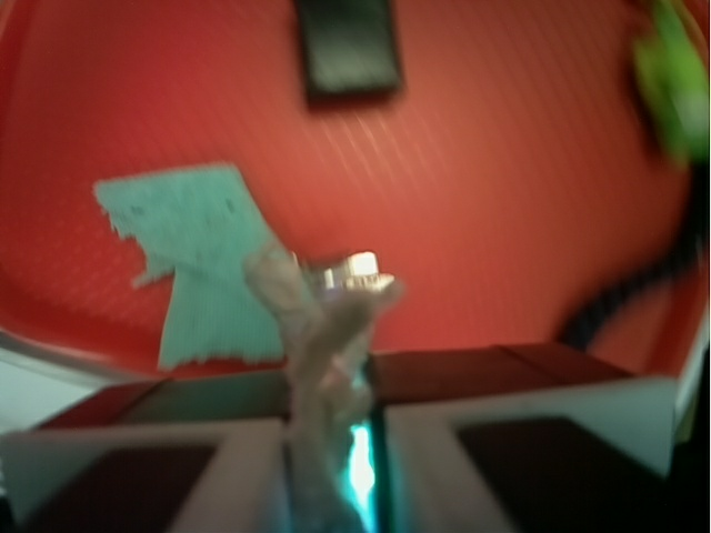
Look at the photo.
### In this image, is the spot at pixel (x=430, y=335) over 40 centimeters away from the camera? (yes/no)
no

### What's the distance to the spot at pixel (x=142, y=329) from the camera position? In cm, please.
Its depth is about 18.4 centimeters.

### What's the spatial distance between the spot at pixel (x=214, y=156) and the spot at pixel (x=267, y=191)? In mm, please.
Roughly 30 millimeters in a straight line.

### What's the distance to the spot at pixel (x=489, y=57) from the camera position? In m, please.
I'd estimate 0.164 meters.

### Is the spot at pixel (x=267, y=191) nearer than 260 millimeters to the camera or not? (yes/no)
yes

